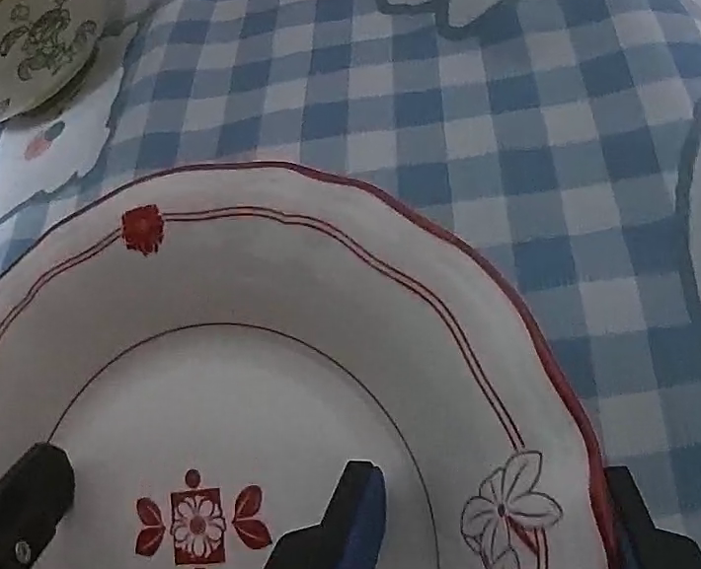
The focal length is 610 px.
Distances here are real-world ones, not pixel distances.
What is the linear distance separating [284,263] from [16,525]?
87mm

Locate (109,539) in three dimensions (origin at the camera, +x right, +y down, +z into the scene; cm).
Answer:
(-6.4, 6.1, 13.5)

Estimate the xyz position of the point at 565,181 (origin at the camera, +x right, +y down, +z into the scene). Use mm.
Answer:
(56, -28, 153)

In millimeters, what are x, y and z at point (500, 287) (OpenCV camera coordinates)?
(28, 0, 112)

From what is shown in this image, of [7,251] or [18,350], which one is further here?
[7,251]

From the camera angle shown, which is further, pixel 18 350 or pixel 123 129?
pixel 123 129

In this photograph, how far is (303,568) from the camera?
0.08 metres

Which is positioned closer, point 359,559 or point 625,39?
point 359,559

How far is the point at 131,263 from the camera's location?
0.481 ft

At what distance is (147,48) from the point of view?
0.23 meters

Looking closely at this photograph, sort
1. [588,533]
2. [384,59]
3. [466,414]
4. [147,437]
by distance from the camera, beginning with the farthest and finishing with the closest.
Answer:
[384,59], [147,437], [466,414], [588,533]

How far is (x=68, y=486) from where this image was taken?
14.0 centimetres

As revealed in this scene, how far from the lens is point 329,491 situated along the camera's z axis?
0.416ft

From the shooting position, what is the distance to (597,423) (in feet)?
0.41

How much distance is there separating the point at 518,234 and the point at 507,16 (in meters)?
0.08

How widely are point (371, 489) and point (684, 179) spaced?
0.365 feet

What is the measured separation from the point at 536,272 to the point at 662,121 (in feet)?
0.19

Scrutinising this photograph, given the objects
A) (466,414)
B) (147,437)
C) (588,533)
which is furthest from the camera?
(147,437)

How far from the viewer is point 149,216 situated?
144 mm

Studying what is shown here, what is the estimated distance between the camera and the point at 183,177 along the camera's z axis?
0.473ft

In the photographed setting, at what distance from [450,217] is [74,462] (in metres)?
0.12

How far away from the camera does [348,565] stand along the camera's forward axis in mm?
88

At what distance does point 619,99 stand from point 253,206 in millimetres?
106
